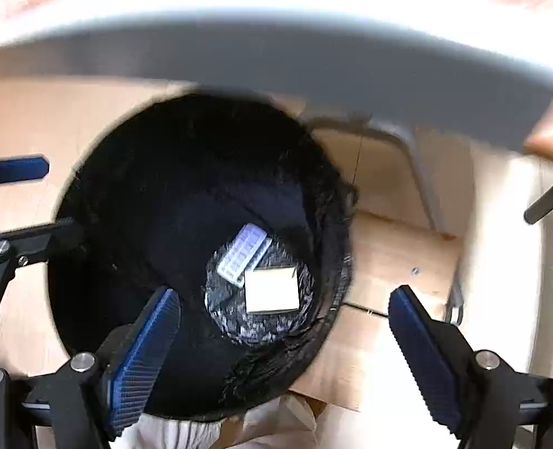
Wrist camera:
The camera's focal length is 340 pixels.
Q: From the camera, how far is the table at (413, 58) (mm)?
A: 65mm
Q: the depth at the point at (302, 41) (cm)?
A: 7.3cm
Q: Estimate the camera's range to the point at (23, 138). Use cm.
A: 112.9cm
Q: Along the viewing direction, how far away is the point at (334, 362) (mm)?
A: 393mm
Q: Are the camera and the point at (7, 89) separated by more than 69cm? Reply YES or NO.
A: YES
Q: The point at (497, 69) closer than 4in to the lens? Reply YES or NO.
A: YES
